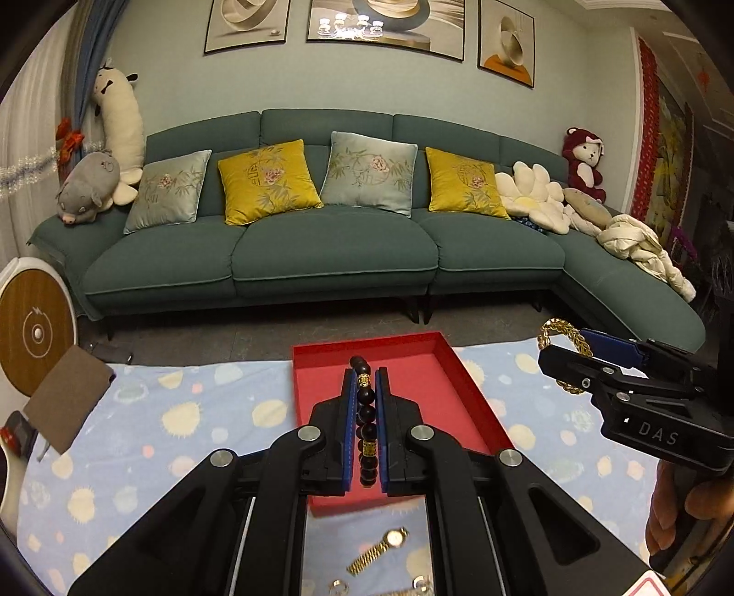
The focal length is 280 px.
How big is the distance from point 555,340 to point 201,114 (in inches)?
72.69

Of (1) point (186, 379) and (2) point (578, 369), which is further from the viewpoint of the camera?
(1) point (186, 379)

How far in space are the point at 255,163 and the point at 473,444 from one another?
1267 mm

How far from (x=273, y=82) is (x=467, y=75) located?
1144mm

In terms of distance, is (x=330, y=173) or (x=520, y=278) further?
(x=330, y=173)

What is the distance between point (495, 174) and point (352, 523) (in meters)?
1.65

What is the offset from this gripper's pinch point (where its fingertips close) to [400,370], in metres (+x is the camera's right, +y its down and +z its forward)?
(0.051, 0.064, 0.311)

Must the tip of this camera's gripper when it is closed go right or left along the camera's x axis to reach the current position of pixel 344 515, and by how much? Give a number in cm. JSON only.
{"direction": "left", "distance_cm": 2.6}

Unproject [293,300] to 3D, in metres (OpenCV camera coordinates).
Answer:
(-0.253, -0.028, 0.941)

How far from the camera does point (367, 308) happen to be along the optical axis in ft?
4.11

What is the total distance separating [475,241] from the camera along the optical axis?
100.9 cm

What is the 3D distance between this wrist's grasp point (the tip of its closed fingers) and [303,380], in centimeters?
30.2

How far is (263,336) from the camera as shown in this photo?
106.3 cm

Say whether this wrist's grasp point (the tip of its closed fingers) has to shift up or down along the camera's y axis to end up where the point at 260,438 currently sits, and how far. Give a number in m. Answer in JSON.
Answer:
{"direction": "down", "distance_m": 0.132}

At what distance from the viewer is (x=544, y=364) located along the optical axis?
137mm

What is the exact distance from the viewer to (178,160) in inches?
39.03

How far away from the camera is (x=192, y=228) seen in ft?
3.07

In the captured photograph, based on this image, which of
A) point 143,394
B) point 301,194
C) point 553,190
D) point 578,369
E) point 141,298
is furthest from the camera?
point 553,190

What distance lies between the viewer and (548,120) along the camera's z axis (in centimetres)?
142.7

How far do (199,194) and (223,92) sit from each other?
67.4 centimetres

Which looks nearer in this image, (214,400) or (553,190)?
(214,400)

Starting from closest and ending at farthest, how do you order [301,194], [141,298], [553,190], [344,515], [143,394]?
[344,515] → [143,394] → [141,298] → [301,194] → [553,190]

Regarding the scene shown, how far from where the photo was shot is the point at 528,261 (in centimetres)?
103.2

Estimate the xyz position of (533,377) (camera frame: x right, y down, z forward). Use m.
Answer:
(0.292, 0.122, 0.433)

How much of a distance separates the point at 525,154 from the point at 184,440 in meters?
2.10

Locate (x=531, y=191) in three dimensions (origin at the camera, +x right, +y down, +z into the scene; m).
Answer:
(0.940, -0.675, 1.350)

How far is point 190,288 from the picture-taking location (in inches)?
31.59
